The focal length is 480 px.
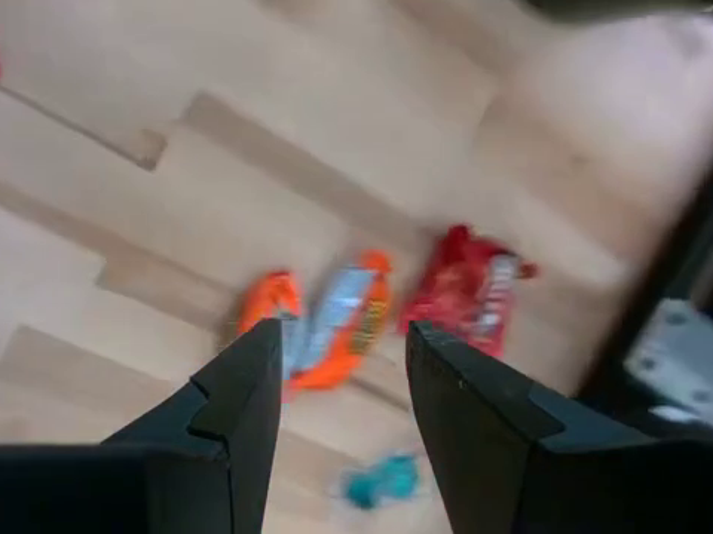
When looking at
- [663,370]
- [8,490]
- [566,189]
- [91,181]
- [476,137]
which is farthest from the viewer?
[663,370]

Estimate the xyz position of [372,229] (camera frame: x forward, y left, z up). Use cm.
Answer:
(24.9, -0.7, 1.9)

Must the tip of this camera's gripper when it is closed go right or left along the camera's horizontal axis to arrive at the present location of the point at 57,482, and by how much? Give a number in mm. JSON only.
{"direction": "left", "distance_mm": 22}

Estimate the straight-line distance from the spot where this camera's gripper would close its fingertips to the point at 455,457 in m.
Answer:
0.035

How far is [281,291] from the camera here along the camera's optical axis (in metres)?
0.228

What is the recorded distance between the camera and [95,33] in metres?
0.190

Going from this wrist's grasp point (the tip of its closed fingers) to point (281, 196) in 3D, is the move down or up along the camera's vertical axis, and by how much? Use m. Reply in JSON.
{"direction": "up", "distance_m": 0.052}

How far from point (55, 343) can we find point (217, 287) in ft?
0.255

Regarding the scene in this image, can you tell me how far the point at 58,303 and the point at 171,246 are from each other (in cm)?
5.6

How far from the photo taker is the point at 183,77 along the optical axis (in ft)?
0.673

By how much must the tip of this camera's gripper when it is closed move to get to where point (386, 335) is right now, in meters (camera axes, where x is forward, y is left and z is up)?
(0.154, -0.016, -0.019)

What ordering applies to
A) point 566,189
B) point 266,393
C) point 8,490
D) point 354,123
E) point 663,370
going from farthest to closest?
point 663,370 > point 566,189 > point 354,123 > point 266,393 > point 8,490

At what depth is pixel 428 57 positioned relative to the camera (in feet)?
0.789

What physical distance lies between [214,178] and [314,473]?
16.9 centimetres

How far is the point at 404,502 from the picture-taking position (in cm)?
28.9

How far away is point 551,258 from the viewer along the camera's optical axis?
0.289 meters

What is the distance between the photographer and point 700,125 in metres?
0.304

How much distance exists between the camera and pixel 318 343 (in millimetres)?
235

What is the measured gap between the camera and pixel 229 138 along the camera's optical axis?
0.217 m

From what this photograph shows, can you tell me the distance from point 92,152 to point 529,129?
0.718ft

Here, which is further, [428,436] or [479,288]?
[479,288]

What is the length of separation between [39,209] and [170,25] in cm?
9.8

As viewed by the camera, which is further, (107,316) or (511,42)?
(511,42)

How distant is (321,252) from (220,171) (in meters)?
0.063

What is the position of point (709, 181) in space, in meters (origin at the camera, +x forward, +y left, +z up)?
(0.313, -0.215, 0.052)

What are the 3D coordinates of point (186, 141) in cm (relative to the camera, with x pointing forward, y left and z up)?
(21.1, 7.7, 5.7)

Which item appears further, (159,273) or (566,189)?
(566,189)
